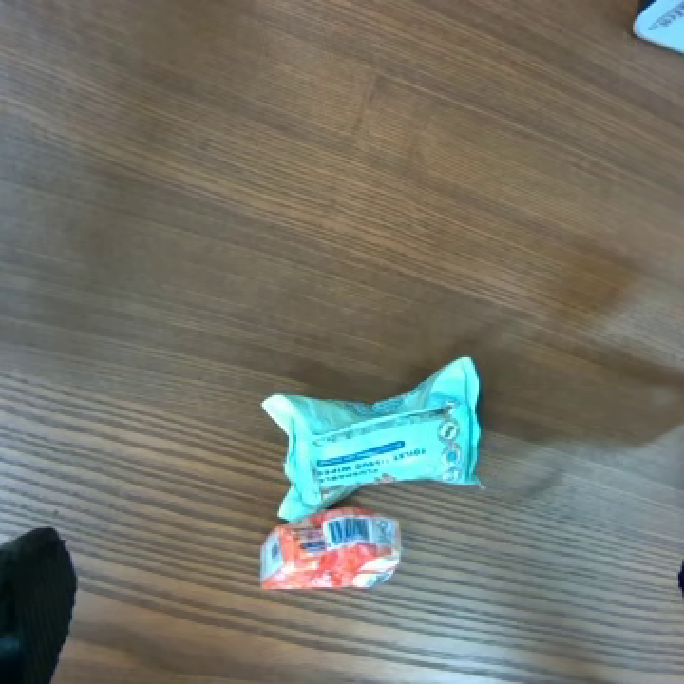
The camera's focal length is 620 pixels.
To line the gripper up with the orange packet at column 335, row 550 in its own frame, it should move 25 millimeters to the left and 172 millimeters down.
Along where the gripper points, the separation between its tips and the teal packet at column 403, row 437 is 208 millimeters.
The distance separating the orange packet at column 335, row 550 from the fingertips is 248 millimeters.
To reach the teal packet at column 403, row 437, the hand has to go right.
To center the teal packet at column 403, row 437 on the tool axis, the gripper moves 12 millimeters to the right and 122 millimeters down.
